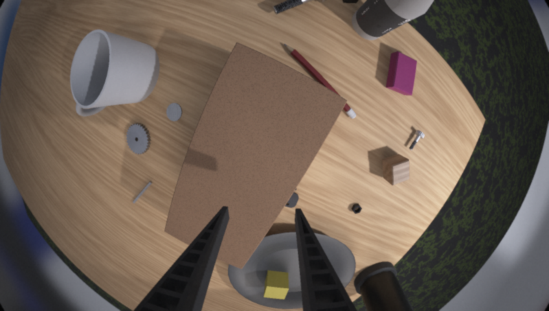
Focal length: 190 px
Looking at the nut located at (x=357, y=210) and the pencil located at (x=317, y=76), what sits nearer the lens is the pencil.
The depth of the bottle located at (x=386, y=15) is thirteen centimetres.
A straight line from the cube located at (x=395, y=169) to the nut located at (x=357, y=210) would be eight centimetres long.
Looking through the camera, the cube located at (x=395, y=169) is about twenty-one centimetres away.
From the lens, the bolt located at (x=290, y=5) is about seventeen centimetres away.
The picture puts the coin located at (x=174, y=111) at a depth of twenty-two centimetres.
